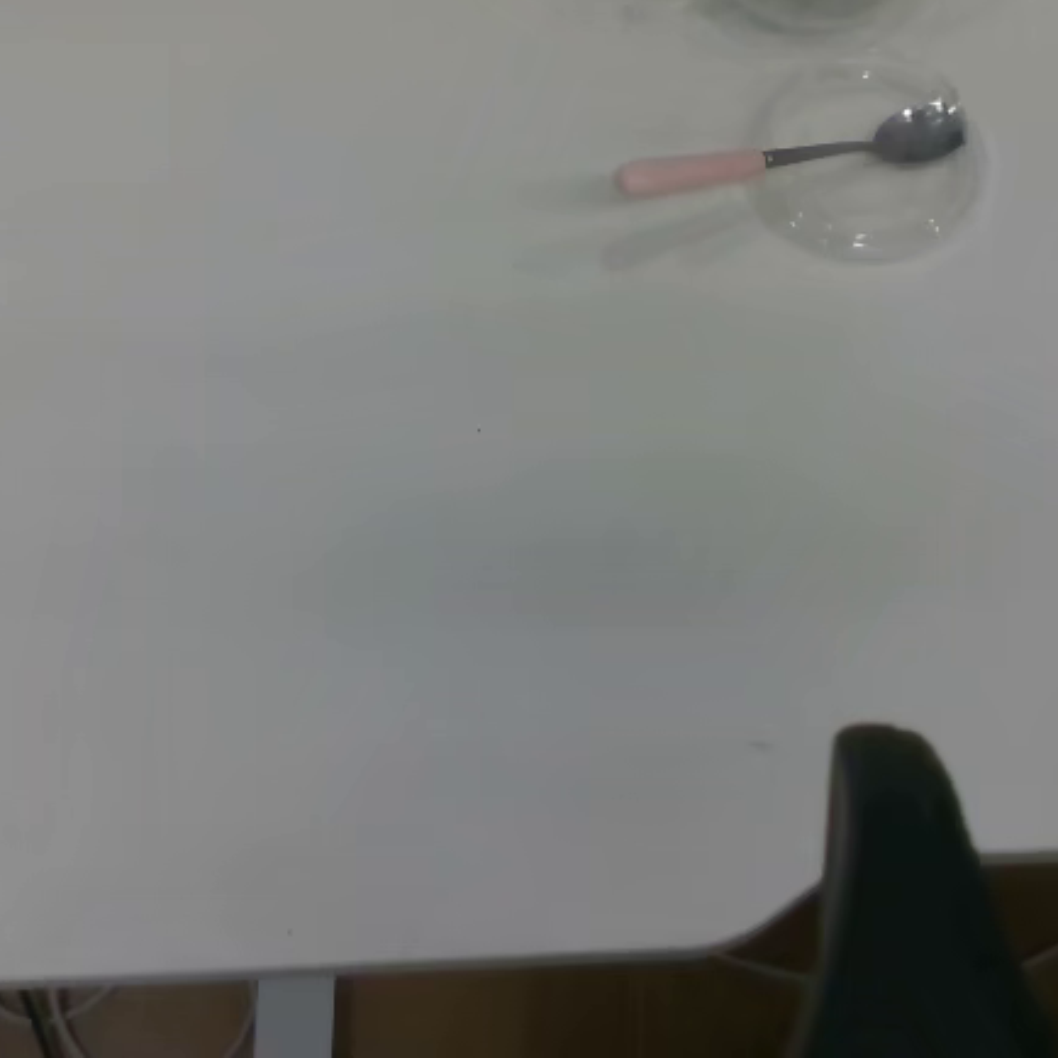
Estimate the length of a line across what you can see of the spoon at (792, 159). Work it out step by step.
Actual span ≈ 13.1 cm
Edges: (626, 194), (965, 124)
Span in the image = √((965 - 626)² + (194 - 124)²) = 346 px
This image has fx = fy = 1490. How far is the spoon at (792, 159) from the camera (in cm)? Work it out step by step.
Depth = focal length × actual span / span in the image = 1490 × 13.1 / 346 = 56.4 cm
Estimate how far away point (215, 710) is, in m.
0.480
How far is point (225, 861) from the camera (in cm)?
46.0
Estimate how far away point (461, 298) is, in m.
0.545
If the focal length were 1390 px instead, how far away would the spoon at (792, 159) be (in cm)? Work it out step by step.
Depth = focal length × actual span / span in the image = 1390 × 13.1 / 346 = 52.6 cm
